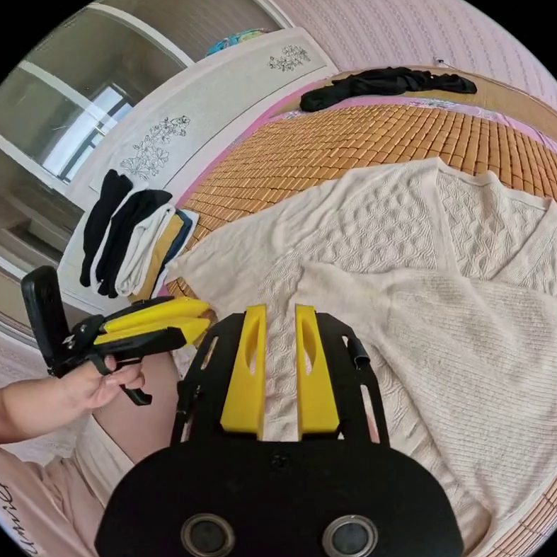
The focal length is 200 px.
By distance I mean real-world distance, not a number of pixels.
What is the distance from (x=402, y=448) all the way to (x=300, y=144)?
0.659 m

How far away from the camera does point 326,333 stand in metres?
0.092

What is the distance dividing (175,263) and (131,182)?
25.1 centimetres

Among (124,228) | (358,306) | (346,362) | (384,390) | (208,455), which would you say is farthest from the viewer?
(124,228)

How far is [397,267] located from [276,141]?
630 millimetres

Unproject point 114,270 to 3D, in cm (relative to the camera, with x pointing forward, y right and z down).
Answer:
(41.7, -42.8, -3.6)

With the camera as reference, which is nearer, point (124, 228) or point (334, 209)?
point (334, 209)

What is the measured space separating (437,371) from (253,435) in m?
0.170

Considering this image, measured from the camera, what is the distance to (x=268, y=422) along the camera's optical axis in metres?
0.179

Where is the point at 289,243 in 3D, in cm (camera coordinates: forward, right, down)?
(29.8, 1.7, -5.2)

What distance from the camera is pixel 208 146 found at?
846mm

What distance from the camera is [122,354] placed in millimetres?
134

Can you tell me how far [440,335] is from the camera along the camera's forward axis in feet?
0.467

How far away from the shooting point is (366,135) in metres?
0.371

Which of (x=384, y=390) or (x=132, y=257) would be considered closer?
(x=384, y=390)

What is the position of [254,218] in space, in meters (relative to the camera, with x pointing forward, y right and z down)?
(0.394, -0.048, -0.122)

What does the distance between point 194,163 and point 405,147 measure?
0.901 metres

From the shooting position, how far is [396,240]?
0.710ft

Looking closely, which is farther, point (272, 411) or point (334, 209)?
point (334, 209)

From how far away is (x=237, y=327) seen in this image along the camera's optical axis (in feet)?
0.318

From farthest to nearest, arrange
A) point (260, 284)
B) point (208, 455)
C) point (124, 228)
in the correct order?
point (124, 228) > point (260, 284) > point (208, 455)

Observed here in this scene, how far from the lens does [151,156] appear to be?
28.48 inches

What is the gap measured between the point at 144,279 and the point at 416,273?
59.8cm
